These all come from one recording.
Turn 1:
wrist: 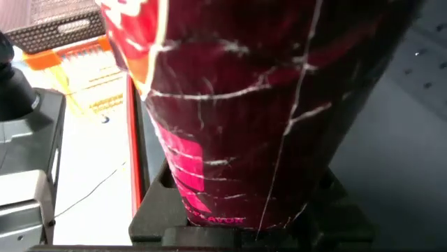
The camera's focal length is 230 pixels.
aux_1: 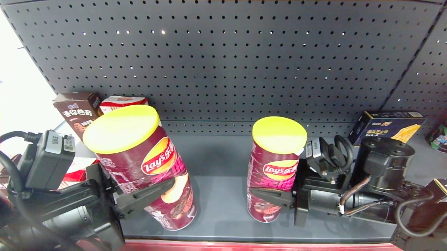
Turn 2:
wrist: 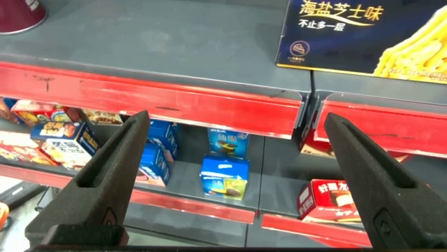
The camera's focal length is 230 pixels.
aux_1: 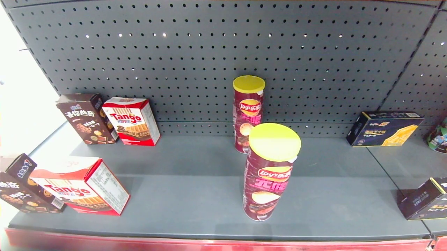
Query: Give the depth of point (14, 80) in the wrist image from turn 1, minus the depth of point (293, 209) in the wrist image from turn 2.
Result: -0.16 meters
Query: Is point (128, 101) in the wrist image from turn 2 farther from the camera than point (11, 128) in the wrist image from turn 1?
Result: no
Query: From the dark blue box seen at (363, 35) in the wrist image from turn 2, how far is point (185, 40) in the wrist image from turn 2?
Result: 0.17 meters
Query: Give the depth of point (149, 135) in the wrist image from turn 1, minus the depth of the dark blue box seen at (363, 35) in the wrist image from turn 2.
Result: 0.05 meters
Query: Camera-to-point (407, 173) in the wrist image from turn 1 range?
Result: 0.21 meters
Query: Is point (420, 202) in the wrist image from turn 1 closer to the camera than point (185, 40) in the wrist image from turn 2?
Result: yes
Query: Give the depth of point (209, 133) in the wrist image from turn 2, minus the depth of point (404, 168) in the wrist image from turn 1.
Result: 0.34 meters
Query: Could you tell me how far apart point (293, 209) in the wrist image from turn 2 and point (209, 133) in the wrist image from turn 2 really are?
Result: 0.27 meters
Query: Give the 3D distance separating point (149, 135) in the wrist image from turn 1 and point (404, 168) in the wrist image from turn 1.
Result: 0.25 meters
